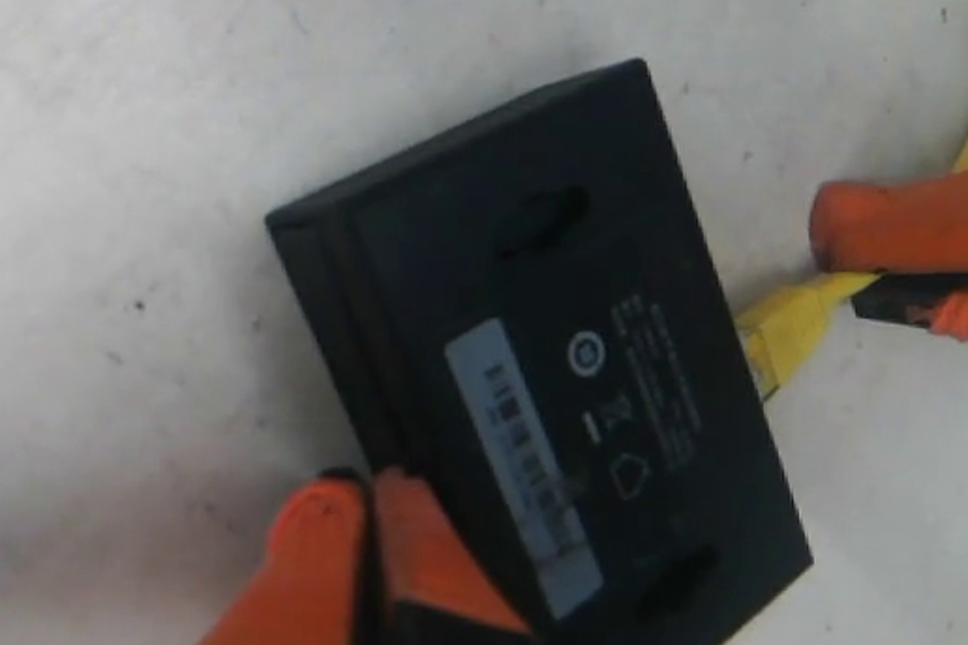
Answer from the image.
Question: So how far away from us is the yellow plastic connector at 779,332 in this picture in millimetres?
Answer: 170

